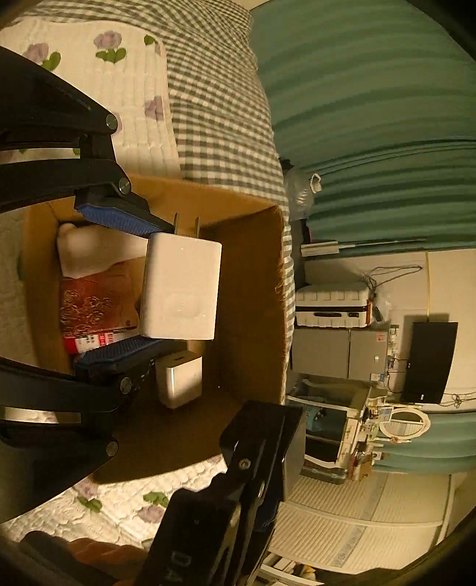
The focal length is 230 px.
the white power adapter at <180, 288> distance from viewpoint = 104 millimetres
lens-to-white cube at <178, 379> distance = 208 millimetres
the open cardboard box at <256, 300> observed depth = 213 millimetres
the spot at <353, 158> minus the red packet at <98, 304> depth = 1344 millimetres
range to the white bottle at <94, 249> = 165 millimetres
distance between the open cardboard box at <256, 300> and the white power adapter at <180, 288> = 121 millimetres
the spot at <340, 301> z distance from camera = 1412 millimetres
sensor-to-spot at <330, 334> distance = 1501 millimetres
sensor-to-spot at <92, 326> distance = 162 millimetres
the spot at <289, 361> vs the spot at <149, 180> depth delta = 1656 millimetres
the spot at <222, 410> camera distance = 225 millimetres
